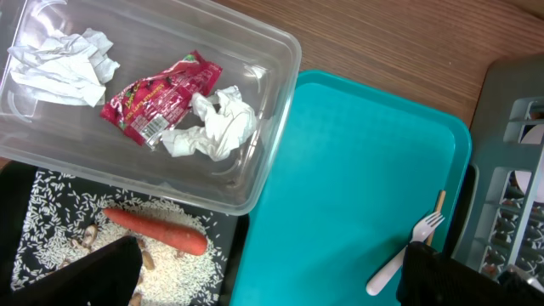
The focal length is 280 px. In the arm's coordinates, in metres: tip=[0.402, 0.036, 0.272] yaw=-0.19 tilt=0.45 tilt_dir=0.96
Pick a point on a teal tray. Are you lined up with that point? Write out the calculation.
Teal tray: pixel (375, 150)
Spot straight below the gripper: (232, 168)
Offset right in the image ~ 0.206 m
Offset up in the image ~ 0.024 m
Image right, in the arm's axes = (cos(yaw), sin(yaw)) = (cos(-0.19), sin(-0.19)) = (0.982, -0.189)
Image up, in the arm's axes = (-sin(yaw), cos(yaw)) = (0.189, 0.982)
Move = offset right * image right + offset up * image up = 0.206 * (0.982, -0.189) + 0.024 * (0.189, 0.982) = (0.207, -0.015) m
New position = tip + move = (0.402, 0.036) + (0.207, -0.015) = (0.609, 0.021) m
Length of the move = sqrt(0.207**2 + (-0.015)**2) = 0.208 m
Lined up (within 0.02 m)? 0.208 >= 0.02, so no
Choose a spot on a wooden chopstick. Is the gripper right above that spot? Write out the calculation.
Wooden chopstick: pixel (443, 191)
Spot straight below the gripper: (232, 168)
Offset right in the image ~ 0.320 m
Offset up in the image ~ -0.039 m
Image right, in the arm's axes = (cos(yaw), sin(yaw)) = (cos(-0.19), sin(-0.19)) = (0.982, -0.189)
Image up, in the arm's axes = (-sin(yaw), cos(yaw)) = (0.189, 0.982)
Move = offset right * image right + offset up * image up = 0.320 * (0.982, -0.189) + (-0.039) * (0.189, 0.982) = (0.307, -0.099) m
New position = tip + move = (0.402, 0.036) + (0.307, -0.099) = (0.709, -0.063) m
Length of the move = sqrt(0.307**2 + (-0.099)**2) = 0.323 m
Lined up (within 0.02 m)? 0.323 >= 0.02, so no
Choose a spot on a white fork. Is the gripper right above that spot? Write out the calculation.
White fork: pixel (426, 226)
Spot straight below the gripper: (232, 168)
Offset right in the image ~ 0.293 m
Offset up in the image ~ -0.092 m
Image right, in the arm's axes = (cos(yaw), sin(yaw)) = (cos(-0.19), sin(-0.19)) = (0.982, -0.189)
Image up, in the arm's axes = (-sin(yaw), cos(yaw)) = (0.189, 0.982)
Move = offset right * image right + offset up * image up = 0.293 * (0.982, -0.189) + (-0.092) * (0.189, 0.982) = (0.270, -0.146) m
New position = tip + move = (0.402, 0.036) + (0.270, -0.146) = (0.672, -0.110) m
Length of the move = sqrt(0.270**2 + (-0.146)**2) = 0.307 m
Lined up (within 0.02 m)? 0.307 >= 0.02, so no
